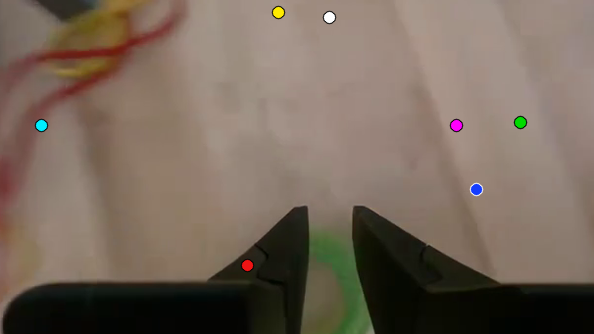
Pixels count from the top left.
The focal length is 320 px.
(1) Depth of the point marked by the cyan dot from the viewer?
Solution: 0.122 m
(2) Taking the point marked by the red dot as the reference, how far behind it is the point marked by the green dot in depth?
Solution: 0.065 m
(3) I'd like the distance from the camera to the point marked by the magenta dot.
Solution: 0.130 m
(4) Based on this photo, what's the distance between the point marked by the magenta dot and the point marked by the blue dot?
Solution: 0.027 m
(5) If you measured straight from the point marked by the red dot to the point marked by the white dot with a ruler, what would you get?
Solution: 0.112 m
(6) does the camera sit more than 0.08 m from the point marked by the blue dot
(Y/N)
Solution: Y
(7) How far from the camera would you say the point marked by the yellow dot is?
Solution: 0.134 m
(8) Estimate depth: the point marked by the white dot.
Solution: 0.135 m
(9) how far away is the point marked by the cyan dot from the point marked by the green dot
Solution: 0.193 m
